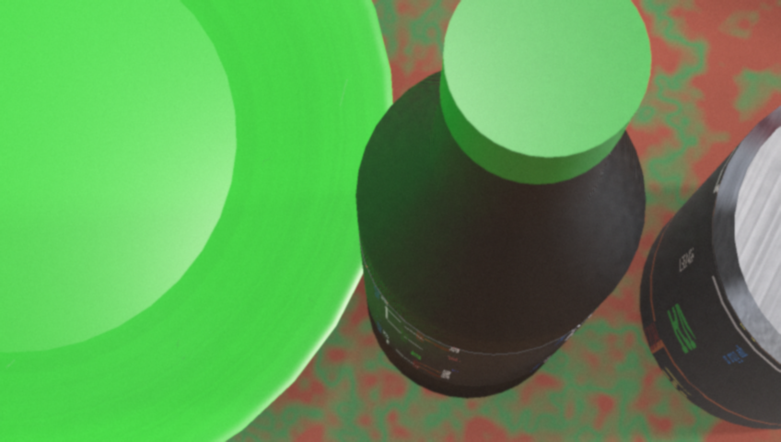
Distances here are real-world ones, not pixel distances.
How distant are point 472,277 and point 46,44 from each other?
0.221 meters

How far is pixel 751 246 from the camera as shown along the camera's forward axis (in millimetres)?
329

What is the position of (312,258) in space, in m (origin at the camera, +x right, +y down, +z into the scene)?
(-0.022, 0.011, 0.423)

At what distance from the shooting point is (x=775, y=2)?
0.456 meters

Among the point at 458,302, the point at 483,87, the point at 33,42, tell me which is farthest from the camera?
the point at 33,42

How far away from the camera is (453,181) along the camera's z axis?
24.8 centimetres

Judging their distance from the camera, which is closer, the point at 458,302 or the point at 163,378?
the point at 458,302

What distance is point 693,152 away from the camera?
447 mm

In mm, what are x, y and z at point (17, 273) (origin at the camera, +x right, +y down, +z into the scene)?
(-111, 16, 435)

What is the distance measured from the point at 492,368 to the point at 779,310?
68 mm

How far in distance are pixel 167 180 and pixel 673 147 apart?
15.4cm

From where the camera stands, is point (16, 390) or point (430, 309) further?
point (16, 390)

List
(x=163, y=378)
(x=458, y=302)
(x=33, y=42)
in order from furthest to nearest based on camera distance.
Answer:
(x=33, y=42), (x=163, y=378), (x=458, y=302)

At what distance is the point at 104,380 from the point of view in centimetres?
42.4

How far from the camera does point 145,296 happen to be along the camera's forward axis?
434 mm

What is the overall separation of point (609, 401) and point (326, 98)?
123 mm

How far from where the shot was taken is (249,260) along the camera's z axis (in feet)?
1.413

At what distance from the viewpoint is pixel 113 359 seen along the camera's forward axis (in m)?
0.427

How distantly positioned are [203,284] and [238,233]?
0.018 metres

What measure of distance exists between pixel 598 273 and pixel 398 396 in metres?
0.156

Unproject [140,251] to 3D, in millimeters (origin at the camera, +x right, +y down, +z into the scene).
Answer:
(-75, 9, 437)

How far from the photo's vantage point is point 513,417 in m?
0.431

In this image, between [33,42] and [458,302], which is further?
[33,42]
